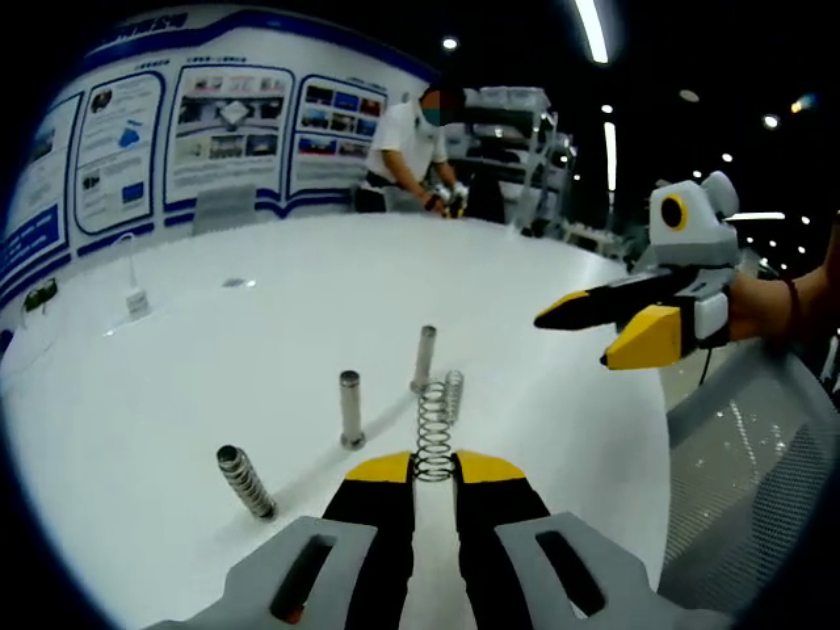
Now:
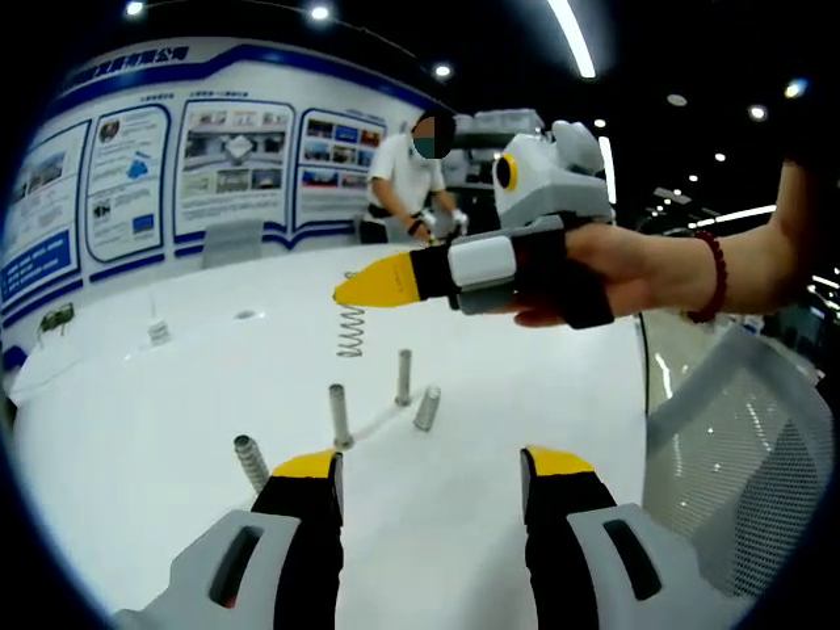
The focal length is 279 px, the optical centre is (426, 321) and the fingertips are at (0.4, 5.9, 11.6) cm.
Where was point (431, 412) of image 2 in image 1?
[454, 402]
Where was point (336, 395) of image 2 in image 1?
[348, 385]
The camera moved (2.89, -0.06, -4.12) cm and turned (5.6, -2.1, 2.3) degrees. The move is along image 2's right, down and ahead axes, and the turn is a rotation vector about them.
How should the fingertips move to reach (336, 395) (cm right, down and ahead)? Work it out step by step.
Match in image 1: (348, 385)
Lens distortion: too large to triangulate
Estimated depth ≈ 18.4 cm
Right of the camera ≈ -6.3 cm
Down from the camera ≈ 5.2 cm
From the fingertips = (right, down, depth) - fingertips = (-6.3, 5.2, 18.4) - (0.4, 5.9, 11.6) = (-6.7, -0.7, 6.8) cm
Between the fingers? no
